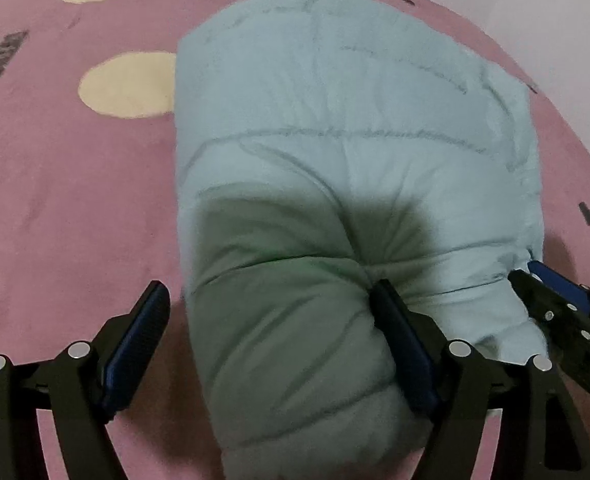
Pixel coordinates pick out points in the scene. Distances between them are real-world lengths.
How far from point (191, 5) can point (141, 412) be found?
0.409m

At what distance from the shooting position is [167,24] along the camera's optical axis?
0.262 meters

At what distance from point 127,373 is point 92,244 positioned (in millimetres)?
101

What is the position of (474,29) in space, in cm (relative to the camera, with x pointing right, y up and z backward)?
(57.5, 62.2, -70.2)

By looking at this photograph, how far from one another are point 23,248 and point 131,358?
4.66 inches

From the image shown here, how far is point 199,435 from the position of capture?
0.118 metres

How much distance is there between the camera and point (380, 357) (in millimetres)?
91

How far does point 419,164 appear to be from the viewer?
14.0cm

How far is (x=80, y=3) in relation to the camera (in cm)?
25.7

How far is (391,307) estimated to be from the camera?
0.100m

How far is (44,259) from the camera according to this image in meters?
0.131

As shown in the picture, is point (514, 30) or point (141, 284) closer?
point (141, 284)

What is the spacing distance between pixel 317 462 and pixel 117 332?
0.067m

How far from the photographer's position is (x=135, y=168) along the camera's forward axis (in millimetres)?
173

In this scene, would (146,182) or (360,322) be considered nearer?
(360,322)

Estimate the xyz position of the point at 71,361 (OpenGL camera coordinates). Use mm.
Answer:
(-57, -34, -63)

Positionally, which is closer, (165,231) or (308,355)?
(308,355)

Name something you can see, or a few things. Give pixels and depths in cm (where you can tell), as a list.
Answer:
- pale blue quilted puffer jacket (342, 140)
- pink bed cover (13, 207): 13.4 cm
